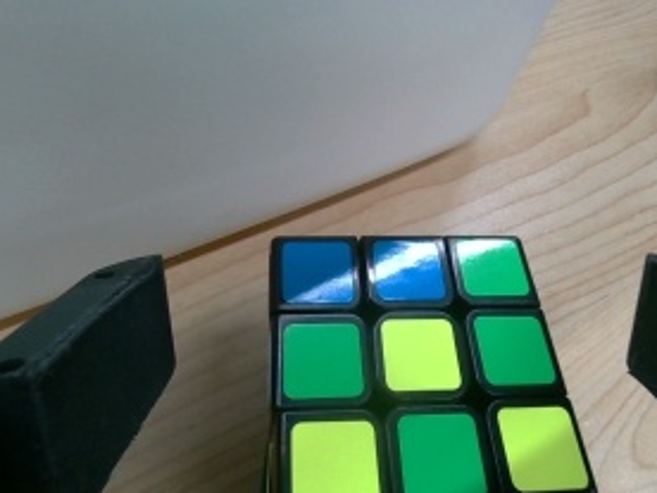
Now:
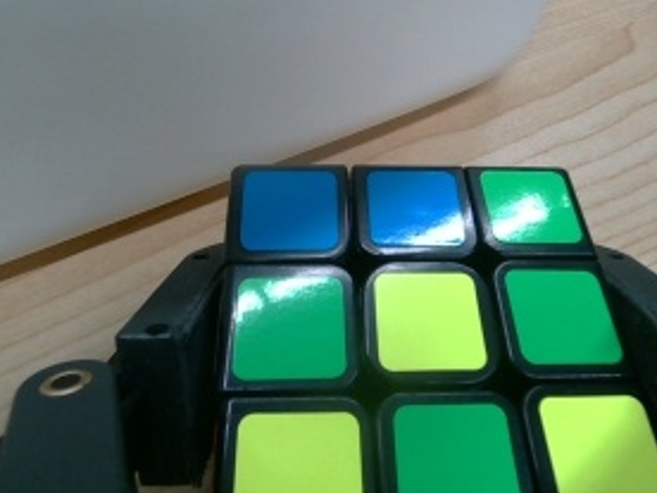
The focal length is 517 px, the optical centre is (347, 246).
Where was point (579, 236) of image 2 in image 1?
[527, 290]
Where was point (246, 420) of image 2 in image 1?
[296, 427]
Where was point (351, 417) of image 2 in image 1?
[368, 424]
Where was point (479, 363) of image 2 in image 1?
[456, 384]
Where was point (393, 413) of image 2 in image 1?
[397, 420]
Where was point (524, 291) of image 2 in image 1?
[487, 332]
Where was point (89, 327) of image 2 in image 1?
hidden
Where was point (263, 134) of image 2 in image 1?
[280, 192]
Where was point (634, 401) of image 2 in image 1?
[562, 410]
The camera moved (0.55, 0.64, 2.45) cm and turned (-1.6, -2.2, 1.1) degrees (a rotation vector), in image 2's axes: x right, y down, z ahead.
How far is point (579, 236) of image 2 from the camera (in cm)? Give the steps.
Same point in image 1: (527, 290)
Lens distortion: small
With the camera's turn undone = (527, 290) rotated by (1.6, 2.2, -1.1) degrees = (550, 272)
Disparity in y = 272 - 236 = 36 px
Pixels from centre = 272 - 246 = 26 px
Depth = (focal length * move down - pixels from centre * move ahead) / disparity = (517 * 0.64 - 26 * 2.45) / 36 = (330.88 - 63.7) / 36 = 267.18 / 36 = 7.4 cm
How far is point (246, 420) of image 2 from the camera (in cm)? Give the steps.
Same point in image 1: (296, 427)
Lens distortion: small
With the camera's turn undone = (296, 427) rotated by (1.6, 2.2, -1.1) degrees = (320, 411)
Disparity in x = 320 - 246 = 74 px
Pixels from centre = 320 - 347 = -27 px
Depth = (focal length * move right - pixels from centre * move ahead) / disparity = (517 * 0.55 - (-27) * 2.45) / 74 = (284.35 - (-66.15)) / 74 = 350.5 / 74 = 4.7 cm
